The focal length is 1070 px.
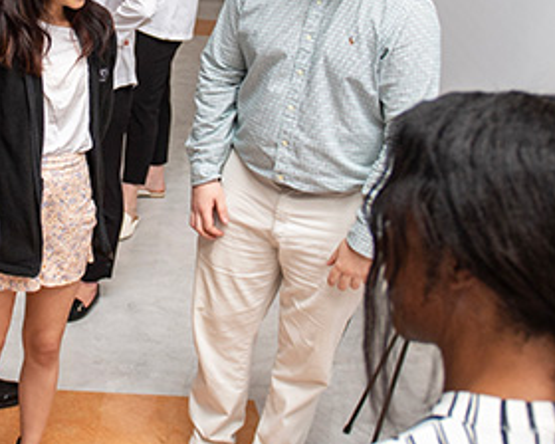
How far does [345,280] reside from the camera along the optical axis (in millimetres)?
2561

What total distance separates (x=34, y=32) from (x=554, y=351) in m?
1.68

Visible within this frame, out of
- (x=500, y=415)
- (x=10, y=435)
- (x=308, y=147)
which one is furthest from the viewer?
(x=10, y=435)

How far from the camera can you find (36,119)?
240 centimetres

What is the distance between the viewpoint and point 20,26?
2366 millimetres

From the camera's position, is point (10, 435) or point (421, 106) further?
point (10, 435)

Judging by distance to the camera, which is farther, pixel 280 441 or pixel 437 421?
pixel 280 441

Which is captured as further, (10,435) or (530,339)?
(10,435)

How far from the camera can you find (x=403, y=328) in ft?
3.39

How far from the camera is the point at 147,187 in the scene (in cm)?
472

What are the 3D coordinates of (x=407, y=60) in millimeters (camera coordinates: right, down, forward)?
(290, -363, 2427)

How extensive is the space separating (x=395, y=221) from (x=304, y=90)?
1548 mm

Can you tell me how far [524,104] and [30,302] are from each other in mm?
1877

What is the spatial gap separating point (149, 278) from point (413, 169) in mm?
3118

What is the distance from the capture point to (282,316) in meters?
2.84

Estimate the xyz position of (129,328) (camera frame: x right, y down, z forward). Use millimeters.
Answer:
(-508, 364, 3678)

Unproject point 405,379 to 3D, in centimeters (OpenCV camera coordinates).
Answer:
(42, 52, 363)

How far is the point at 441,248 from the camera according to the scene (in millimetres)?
968

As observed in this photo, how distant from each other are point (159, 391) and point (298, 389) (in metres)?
0.65

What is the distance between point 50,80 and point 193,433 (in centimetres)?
114

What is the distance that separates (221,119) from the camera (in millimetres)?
2693

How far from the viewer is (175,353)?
3573 mm

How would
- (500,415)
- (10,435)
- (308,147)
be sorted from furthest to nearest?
(10,435) → (308,147) → (500,415)
